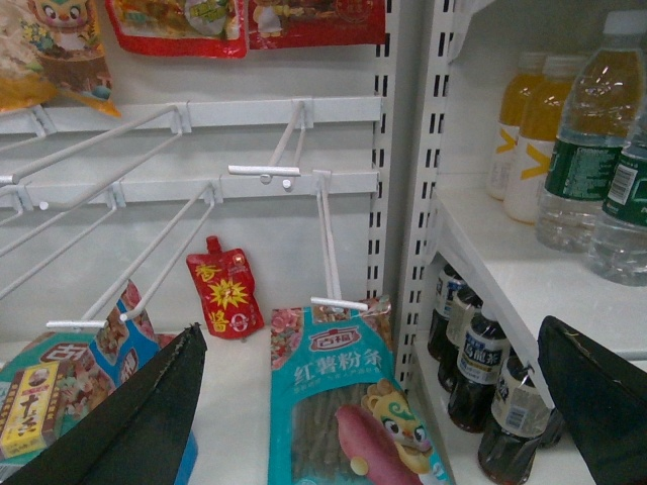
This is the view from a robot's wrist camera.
Q1. is the teal snack bag at pixel (344, 404) closer than 0.7 m to the camera
A1. Yes

Q2. Which one is farther, camera-wise: the spot at pixel (266, 134) or the spot at pixel (294, 278)?
A2. The spot at pixel (294, 278) lies farther out.

Q3. Say the depth of the spot at pixel (469, 241). Use metres. Round it.
A3. About 0.46 m from the camera.

Q4. In this picture, how far from the camera is the spot at pixel (302, 394)? Use metres. Round it.
A4. It's roughly 0.53 m from the lens.

Q5. Quick one: depth of the spot at pixel (446, 31)? Use metres. Round it.
A5. 0.50 m, roughly.

Q6. depth of the spot at pixel (454, 426)
Use metres. Round it.
A6. 0.58 m.

Q7. Check: the spot at pixel (222, 185) nearer than 0.68 m to camera?
A7. Yes

Q8. dist the teal snack bag at pixel (344, 404) to the spot at pixel (469, 241)? Use metres. Round it.
A8. roughly 0.25 m

